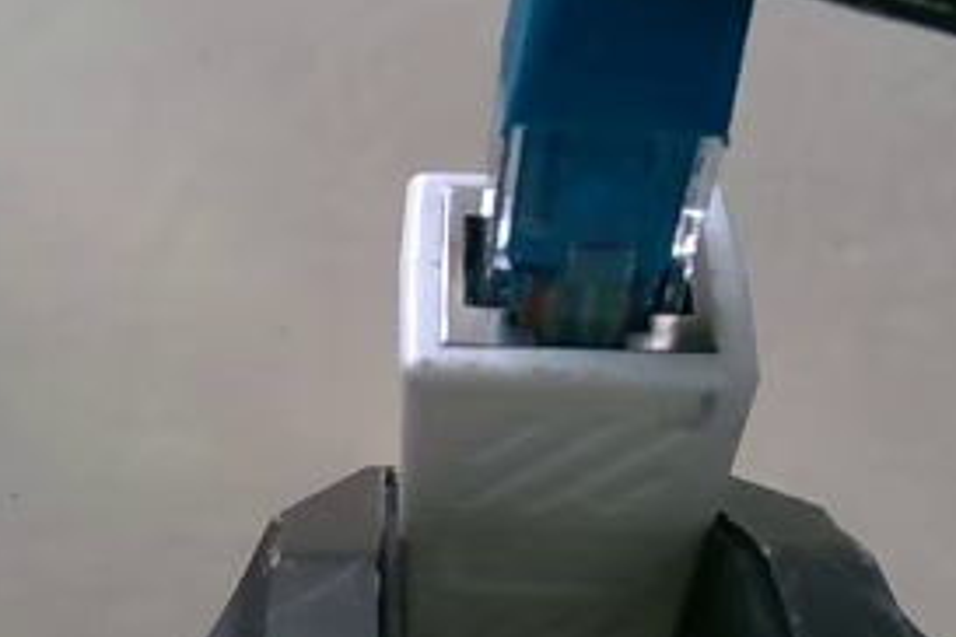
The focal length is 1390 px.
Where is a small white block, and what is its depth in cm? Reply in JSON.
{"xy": [565, 474], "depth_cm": 8.2}
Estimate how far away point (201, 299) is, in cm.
12.1
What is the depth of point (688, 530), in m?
0.09
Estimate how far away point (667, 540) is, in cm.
8.6
